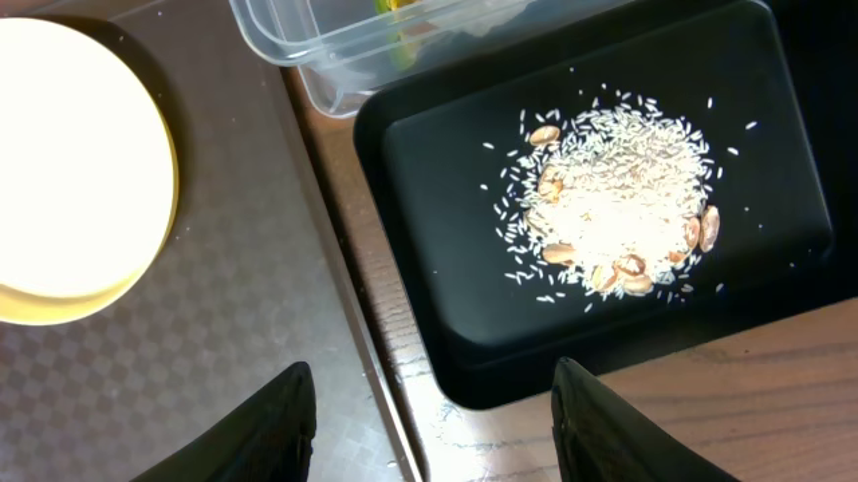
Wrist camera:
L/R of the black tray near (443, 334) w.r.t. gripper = right
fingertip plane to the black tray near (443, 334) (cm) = 16
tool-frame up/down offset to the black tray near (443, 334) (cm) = down by 10
